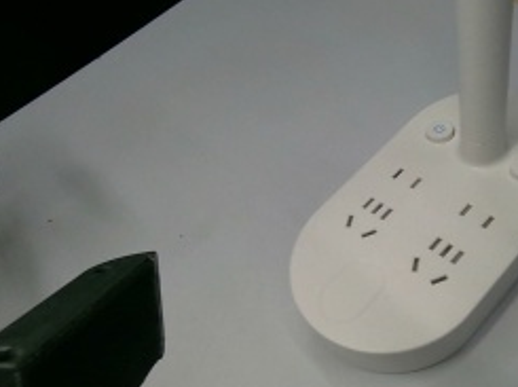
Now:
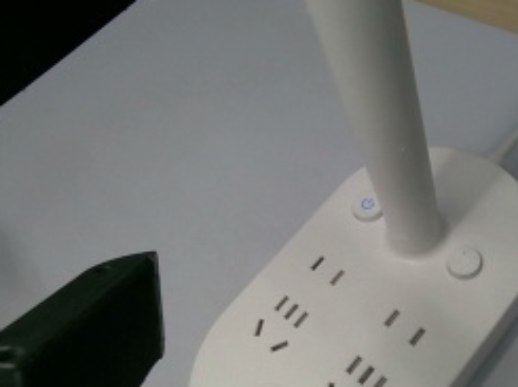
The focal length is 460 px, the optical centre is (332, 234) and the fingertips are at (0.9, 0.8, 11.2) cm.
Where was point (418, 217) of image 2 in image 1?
[493, 130]
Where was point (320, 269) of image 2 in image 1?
[400, 178]
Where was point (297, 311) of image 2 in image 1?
[382, 208]
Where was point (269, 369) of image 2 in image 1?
[361, 249]
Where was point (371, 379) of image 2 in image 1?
[450, 253]
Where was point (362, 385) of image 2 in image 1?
[443, 258]
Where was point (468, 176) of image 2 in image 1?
out of view
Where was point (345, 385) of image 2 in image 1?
[428, 258]
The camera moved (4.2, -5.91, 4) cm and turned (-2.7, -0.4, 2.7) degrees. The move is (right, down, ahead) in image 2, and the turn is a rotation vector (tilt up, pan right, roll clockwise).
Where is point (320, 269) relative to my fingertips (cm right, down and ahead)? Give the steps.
Same point in image 1: (400, 178)
Lens distortion: small
With the camera's turn undone = (400, 178) rotated by (2.7, 0.4, -2.7) degrees = (401, 153)
Disparity in y = 153 - 269 = -116 px
Pixels from centre = 153 - 234 = -81 px
Depth = (focal length * move down - pixels from centre * move ahead) / disparity = (460 * (-5.91) - (-81) * 4) / (-116) = (-2718.6 - (-324)) / (-116) = -2394.6 / (-116) = 20.6 cm
Right of the camera = (x - centre x) * depth / focal length = (320 - 332) * 20.6 / 460 = -0.5 cm
Down from the camera = (y - centre y) * depth / focal length = (269 - 234) * 20.6 / 460 = 1.6 cm
Offset = (right, down, depth) - fingertips = (-0.5, 1.6, 20.6) - (0.9, 0.8, 11.2) = (-1.4, 0.8, 9.4) cm
Would closing now pinch that exact spot? no
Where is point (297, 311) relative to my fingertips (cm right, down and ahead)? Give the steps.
Same point in image 1: (382, 208)
Lens distortion: small
With the camera's turn undone = (382, 208) rotated by (2.7, 0.4, -2.7) degrees = (384, 184)
Disparity in y = 184 - 311 = -127 px
Pixels from centre = 184 - 234 = -50 px
Depth = (focal length * move down - pixels from centre * move ahead) / disparity = (460 * (-5.91) - (-50) * 4) / (-127) = (-2718.6 - (-200)) / (-127) = -2518.6 / (-127) = 19.8 cm
Right of the camera = (x - centre x) * depth / focal length = (297 - 332) * 19.8 / 460 = -1.5 cm
Down from the camera = (y - centre y) * depth / focal length = (311 - 234) * 19.8 / 460 = 3.3 cm
Offset = (right, down, depth) - fingertips = (-1.5, 3.3, 19.8) - (0.9, 0.8, 11.2) = (-2.4, 2.5, 8.6) cm
Would closing now pinch that exact spot? no
